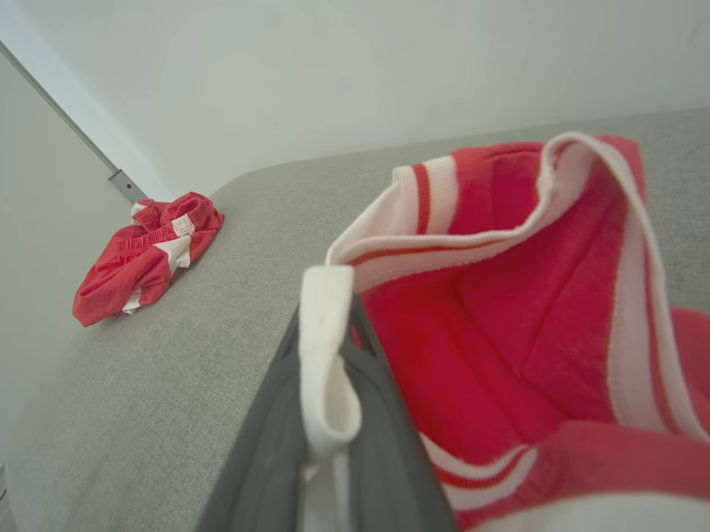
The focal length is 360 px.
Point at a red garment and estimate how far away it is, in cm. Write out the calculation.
Pixel: (156, 246)
Endpoints: (80, 322), (200, 195)
Size in the image = √((200 − 80)² + (322 − 195)²) = 175 px
True size ≈ 18.8 cm
Distance = focal length × true size / size in the image = 360 × 18.8 / 175 = 38.7 cm
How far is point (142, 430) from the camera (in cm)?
25.4
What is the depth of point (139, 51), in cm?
67.7
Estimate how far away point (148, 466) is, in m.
0.231
